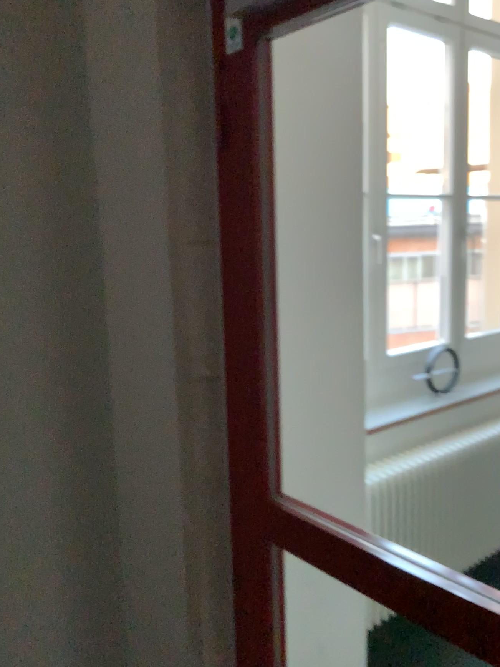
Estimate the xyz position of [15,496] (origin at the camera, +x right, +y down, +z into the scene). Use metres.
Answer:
(-0.61, 0.43, 1.64)

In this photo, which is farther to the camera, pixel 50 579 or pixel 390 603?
pixel 50 579

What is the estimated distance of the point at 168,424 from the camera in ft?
5.05

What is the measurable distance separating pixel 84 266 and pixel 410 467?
1539 millimetres

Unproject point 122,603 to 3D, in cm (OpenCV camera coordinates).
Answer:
(-38, 81, 188)

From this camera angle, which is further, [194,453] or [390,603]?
[194,453]

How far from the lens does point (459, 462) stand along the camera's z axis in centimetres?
268

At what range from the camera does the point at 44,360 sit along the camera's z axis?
5.41 feet

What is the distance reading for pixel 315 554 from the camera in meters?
1.26

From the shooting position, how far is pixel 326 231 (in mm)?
1761

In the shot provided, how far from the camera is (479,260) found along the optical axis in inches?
149

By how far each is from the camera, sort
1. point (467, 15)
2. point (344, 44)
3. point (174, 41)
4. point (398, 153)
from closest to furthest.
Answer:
point (174, 41) → point (344, 44) → point (467, 15) → point (398, 153)

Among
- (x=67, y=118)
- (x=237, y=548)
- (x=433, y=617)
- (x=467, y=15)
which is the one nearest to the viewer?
(x=433, y=617)

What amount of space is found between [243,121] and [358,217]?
672 mm

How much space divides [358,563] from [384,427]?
61.0 inches

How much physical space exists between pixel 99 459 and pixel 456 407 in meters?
1.83

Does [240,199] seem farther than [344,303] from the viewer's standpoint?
No

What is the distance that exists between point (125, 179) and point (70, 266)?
0.92 feet

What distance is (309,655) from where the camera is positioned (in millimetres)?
1893

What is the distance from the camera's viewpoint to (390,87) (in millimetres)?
3953

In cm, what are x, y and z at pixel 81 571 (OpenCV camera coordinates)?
(-48, 68, 179)

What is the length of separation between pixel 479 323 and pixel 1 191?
3.04m

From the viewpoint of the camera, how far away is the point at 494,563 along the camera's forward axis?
2929 mm
